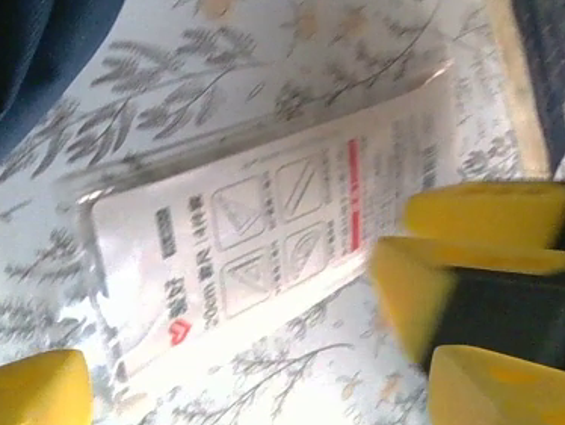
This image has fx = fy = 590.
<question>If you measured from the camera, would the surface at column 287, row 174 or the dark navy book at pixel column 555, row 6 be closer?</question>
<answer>Out of the surface at column 287, row 174 and the dark navy book at pixel column 555, row 6, closest to the camera is the surface at column 287, row 174.</answer>
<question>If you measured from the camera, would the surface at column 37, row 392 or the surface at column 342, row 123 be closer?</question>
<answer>Out of the surface at column 37, row 392 and the surface at column 342, row 123, closest to the camera is the surface at column 37, row 392.</answer>
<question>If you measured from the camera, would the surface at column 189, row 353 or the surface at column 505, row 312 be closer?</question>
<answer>Out of the surface at column 189, row 353 and the surface at column 505, row 312, closest to the camera is the surface at column 505, row 312.</answer>
